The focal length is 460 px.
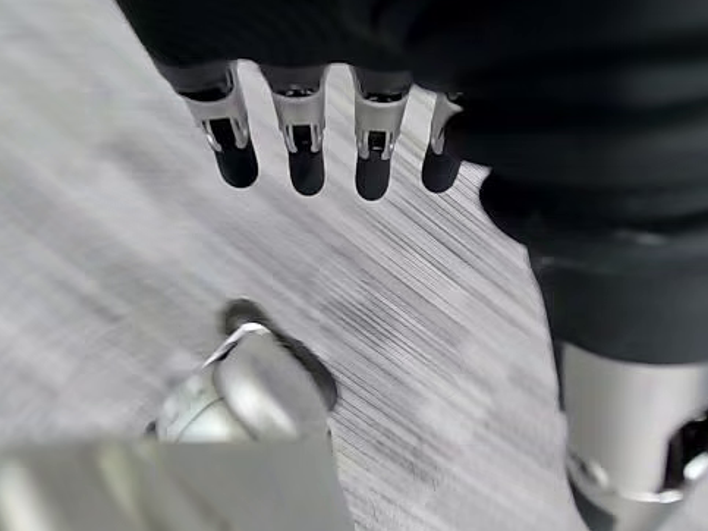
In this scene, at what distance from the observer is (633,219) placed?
52mm

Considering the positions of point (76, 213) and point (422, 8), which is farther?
point (76, 213)

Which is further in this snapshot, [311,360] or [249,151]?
[311,360]

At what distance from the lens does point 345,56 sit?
0.314 feet

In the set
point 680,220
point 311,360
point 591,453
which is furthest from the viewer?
point 311,360

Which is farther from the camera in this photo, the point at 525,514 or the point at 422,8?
the point at 525,514

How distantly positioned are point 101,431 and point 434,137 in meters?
0.56

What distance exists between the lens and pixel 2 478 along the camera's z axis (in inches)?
5.09

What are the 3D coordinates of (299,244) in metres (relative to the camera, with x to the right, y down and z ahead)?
(-0.068, -0.026, 0.577)

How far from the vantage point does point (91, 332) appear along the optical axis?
0.56 metres

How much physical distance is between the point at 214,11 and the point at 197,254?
0.51m

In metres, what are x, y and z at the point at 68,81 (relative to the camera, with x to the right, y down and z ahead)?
(-0.328, -0.211, 0.554)

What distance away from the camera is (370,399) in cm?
57.8

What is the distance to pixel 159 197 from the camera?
0.56m

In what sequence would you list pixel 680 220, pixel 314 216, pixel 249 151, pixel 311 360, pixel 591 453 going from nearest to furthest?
pixel 680 220 → pixel 591 453 → pixel 249 151 → pixel 311 360 → pixel 314 216

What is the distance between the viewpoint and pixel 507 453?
0.60 metres

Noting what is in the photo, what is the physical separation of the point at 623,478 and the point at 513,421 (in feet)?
1.90

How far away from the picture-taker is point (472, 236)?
0.60 meters

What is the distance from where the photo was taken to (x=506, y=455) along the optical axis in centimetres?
59.5

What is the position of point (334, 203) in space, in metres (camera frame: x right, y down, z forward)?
(-0.024, -0.078, 0.584)

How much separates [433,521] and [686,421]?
605 mm

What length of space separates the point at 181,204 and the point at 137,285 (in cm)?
10.9

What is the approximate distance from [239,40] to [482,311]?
21.62 inches
